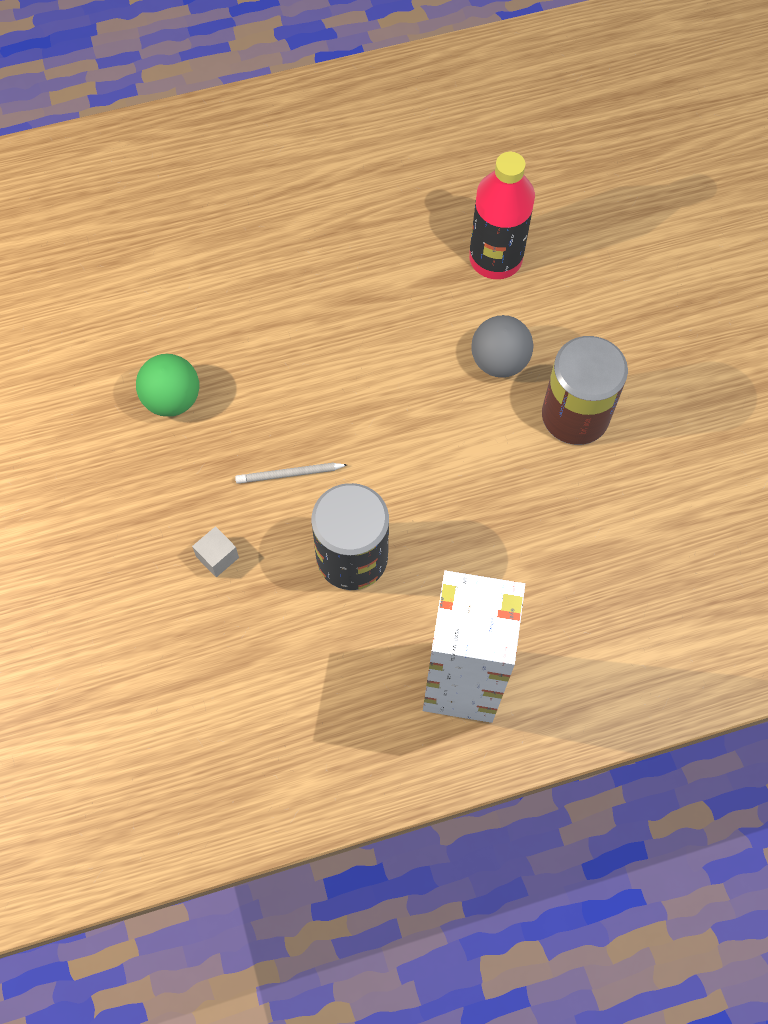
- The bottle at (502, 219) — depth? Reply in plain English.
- Approximately 4.3 feet.
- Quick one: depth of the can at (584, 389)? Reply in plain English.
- Maybe 4.0 feet.
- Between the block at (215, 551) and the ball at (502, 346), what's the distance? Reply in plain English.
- Best guess: 1.2 feet.
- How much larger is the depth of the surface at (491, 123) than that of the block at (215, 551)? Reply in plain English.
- Around 0.8 feet deeper.
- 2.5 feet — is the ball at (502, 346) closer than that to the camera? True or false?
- False
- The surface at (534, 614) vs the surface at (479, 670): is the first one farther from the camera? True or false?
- True
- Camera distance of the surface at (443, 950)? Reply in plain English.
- Estimated at 5.9 feet.
